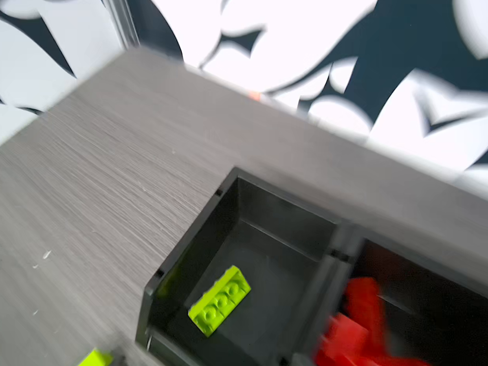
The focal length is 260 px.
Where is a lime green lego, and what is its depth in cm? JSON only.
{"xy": [211, 310], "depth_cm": 26.3}
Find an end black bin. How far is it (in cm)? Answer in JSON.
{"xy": [255, 230], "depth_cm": 32.2}
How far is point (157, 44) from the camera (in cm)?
55.1
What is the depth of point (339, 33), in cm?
33.5
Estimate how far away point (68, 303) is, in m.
0.311
